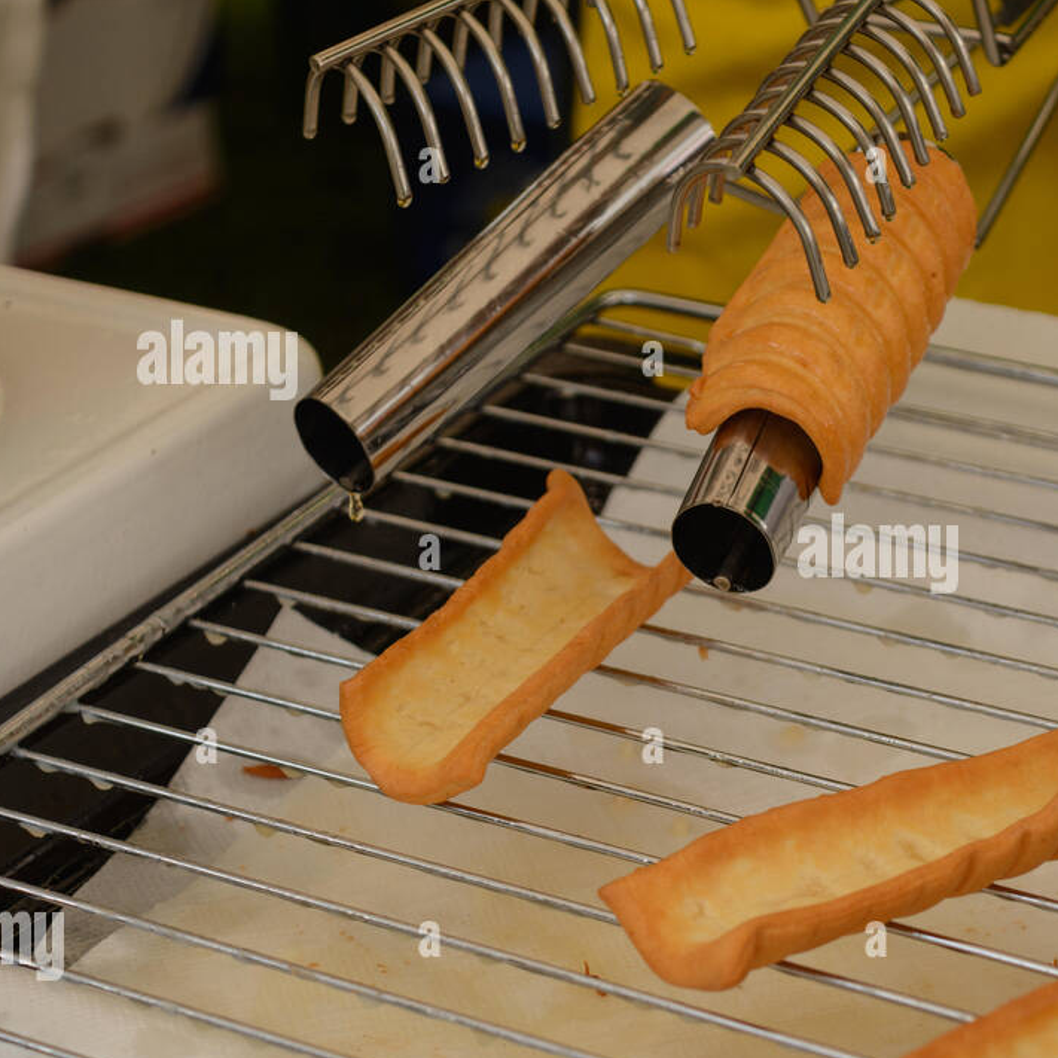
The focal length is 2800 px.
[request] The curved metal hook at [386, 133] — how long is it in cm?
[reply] about 3.6 cm
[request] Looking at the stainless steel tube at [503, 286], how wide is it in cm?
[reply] about 2.8 cm
